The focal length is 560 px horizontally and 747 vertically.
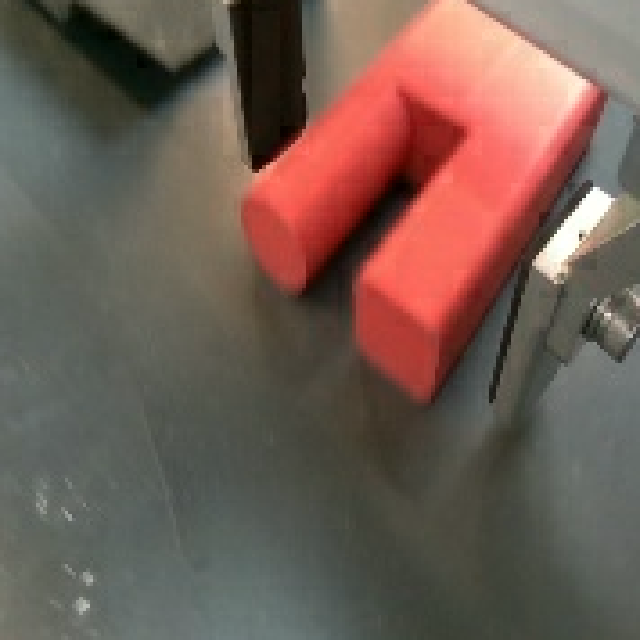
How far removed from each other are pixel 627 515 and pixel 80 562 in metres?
0.12

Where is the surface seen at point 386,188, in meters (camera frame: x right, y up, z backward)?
(0.020, 0.029, -0.166)

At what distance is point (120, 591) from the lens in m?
0.12

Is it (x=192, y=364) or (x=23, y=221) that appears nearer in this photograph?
(x=192, y=364)

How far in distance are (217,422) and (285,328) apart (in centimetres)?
2.7

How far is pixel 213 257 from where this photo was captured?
167mm

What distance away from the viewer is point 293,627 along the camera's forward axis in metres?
0.12

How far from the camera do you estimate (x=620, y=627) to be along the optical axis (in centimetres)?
11.0

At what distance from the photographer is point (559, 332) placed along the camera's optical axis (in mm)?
115

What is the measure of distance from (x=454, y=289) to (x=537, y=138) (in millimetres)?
47

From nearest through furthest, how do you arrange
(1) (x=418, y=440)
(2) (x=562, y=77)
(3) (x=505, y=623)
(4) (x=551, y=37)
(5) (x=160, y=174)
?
(4) (x=551, y=37)
(3) (x=505, y=623)
(1) (x=418, y=440)
(2) (x=562, y=77)
(5) (x=160, y=174)

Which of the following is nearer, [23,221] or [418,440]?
[418,440]

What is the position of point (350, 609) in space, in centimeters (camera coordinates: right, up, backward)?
(0.7, -4.6, -11.6)

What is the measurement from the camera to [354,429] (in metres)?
0.14

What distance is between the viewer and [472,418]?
13.6 centimetres

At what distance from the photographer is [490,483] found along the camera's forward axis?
12.8 centimetres

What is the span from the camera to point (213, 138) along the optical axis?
192mm

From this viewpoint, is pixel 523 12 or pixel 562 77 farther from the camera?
pixel 562 77

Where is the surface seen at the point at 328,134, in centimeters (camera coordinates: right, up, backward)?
(0.3, 3.7, -15.3)

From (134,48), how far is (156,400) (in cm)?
12.2

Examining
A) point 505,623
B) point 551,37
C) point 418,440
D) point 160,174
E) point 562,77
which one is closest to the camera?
point 551,37

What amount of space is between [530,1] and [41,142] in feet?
0.57

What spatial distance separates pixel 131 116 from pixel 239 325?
3.25 inches
